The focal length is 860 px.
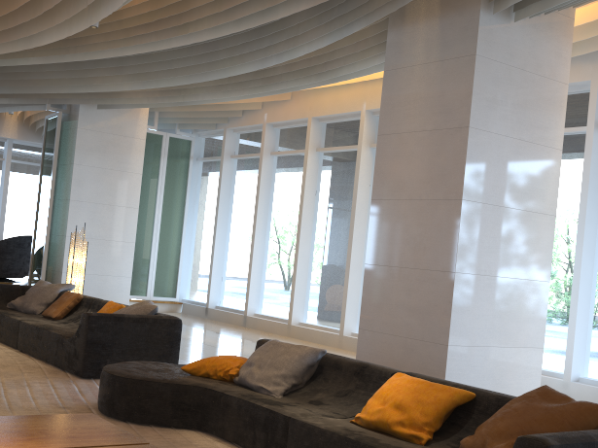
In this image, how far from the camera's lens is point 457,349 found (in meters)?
7.27

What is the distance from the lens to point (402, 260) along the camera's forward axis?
7827 mm

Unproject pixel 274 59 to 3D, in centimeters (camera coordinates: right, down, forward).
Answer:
(-28, -194, 1034)

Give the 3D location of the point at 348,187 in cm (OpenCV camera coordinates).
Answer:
(76, -56, 1311)

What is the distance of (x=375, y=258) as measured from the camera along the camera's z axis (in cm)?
815

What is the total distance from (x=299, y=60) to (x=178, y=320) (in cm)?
443

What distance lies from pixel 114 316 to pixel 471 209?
3.27 meters

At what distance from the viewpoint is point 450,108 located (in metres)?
7.51

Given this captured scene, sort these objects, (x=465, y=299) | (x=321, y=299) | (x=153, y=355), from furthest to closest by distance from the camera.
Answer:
(x=321, y=299)
(x=153, y=355)
(x=465, y=299)

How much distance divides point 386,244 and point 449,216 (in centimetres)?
87

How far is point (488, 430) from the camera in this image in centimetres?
421

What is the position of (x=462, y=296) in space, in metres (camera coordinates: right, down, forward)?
(1.40, 0.63, 7.29)

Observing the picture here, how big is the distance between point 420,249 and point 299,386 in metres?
2.23

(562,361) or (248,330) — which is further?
(248,330)

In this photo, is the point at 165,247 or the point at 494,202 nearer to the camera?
the point at 494,202

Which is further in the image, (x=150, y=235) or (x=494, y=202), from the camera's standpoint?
(x=150, y=235)

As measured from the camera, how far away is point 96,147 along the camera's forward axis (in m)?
15.5

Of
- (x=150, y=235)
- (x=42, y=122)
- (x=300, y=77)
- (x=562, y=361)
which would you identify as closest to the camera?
(x=562, y=361)

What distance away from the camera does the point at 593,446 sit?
356 centimetres

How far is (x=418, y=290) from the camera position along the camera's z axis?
7.60m

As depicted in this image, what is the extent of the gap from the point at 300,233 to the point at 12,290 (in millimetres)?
4570

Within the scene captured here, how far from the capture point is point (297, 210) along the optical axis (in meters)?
14.2

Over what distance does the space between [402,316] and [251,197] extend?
8048 millimetres
